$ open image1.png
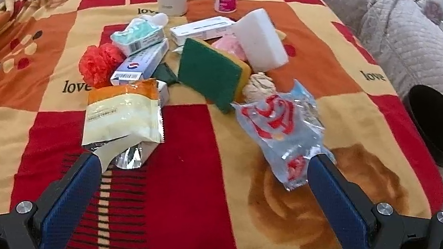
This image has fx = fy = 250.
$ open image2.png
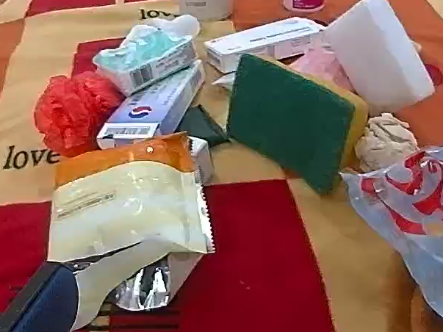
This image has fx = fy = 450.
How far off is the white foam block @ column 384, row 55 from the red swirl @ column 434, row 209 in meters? 0.142 m.
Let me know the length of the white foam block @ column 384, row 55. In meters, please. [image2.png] 0.087 m.
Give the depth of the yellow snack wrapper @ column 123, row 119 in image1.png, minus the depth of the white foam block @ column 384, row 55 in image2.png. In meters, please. -0.078 m.
